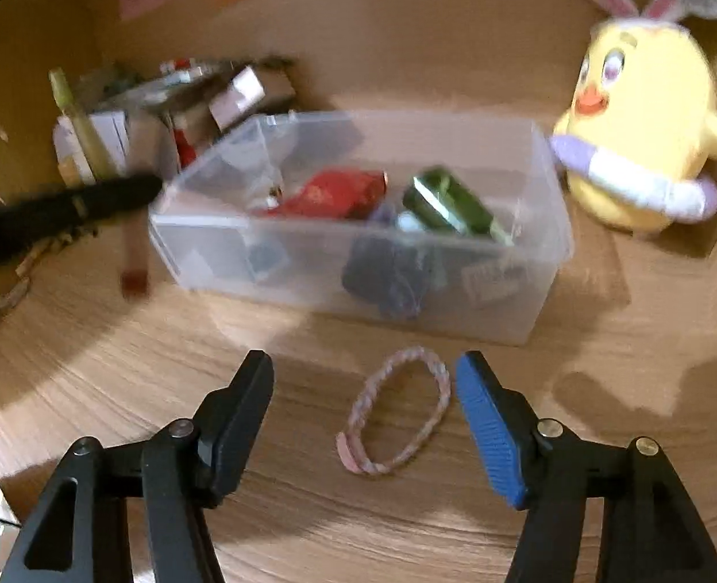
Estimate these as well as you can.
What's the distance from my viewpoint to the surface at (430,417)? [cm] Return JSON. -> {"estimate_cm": 17.1}
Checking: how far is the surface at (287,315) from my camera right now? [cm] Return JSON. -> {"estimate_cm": 23.3}
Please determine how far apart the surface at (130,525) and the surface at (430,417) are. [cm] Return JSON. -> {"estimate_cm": 18.1}
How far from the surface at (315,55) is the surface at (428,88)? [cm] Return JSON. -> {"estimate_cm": 13.3}
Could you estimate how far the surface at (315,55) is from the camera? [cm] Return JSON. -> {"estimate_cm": 33.2}
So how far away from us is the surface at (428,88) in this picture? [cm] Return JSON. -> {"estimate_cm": 32.7}
